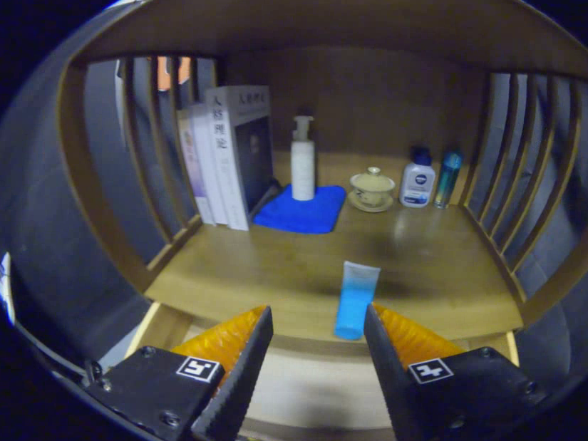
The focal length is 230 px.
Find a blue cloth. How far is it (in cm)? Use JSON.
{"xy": [294, 216], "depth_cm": 38.9}
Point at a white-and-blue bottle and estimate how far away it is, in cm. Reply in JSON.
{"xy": [418, 180], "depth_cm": 41.4}
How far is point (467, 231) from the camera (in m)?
0.377
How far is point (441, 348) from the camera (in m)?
0.081
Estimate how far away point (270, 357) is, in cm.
28.1
